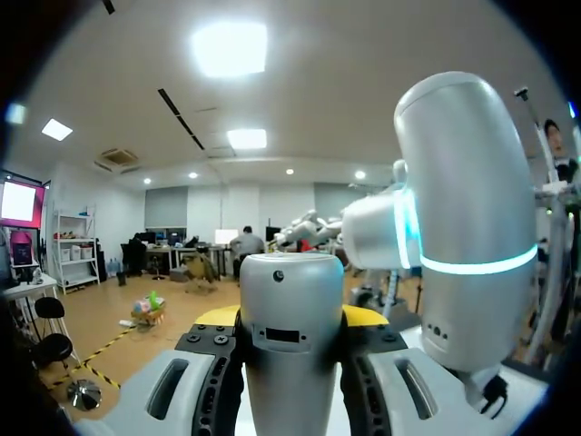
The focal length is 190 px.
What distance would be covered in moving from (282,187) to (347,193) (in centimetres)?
165.1

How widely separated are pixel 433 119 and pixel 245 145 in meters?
3.42

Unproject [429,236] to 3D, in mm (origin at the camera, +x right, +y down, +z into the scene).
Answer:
(77, 7, 91)

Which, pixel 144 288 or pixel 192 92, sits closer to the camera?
pixel 192 92

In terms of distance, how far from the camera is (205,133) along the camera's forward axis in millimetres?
2514

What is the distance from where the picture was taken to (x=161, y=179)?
390.2 centimetres

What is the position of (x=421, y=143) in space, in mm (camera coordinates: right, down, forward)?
(70, -45, 83)

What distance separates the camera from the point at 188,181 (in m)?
4.30

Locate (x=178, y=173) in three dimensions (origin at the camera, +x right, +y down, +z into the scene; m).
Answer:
(-2.727, -1.193, 3.785)

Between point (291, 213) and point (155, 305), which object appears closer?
point (155, 305)

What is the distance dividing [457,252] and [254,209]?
471.7 cm

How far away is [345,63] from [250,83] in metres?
1.00

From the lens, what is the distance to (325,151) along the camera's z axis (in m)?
3.50

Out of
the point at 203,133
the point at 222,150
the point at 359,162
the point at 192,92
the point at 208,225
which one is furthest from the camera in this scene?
the point at 208,225

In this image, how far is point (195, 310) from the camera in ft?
7.58

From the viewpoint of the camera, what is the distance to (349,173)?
14.831ft

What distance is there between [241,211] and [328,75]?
3.71 m

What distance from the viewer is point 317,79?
1.59 meters

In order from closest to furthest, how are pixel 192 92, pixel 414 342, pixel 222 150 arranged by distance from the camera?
pixel 414 342 → pixel 192 92 → pixel 222 150

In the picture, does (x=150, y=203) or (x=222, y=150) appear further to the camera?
(x=150, y=203)

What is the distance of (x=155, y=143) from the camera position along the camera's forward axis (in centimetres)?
240.7

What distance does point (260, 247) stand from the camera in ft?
12.34

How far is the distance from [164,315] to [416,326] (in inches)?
107.87
